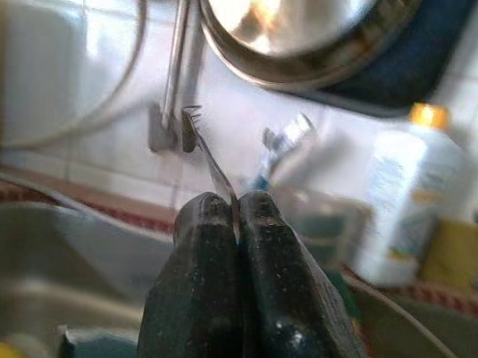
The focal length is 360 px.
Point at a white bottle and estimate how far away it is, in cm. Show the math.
Pixel: (416, 160)
Opposite edges: (365, 280), (438, 107)
Size in pixels = √((438 − 365)² + (280 − 107)²) = 188 px
Actual size ≈ 21.8 cm
Distance from the camera = focal length × actual size / size in pixels = 360 × 21.8 / 188 = 41.7 cm
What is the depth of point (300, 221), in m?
0.429
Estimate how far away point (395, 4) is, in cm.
38.5
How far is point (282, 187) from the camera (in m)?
0.493
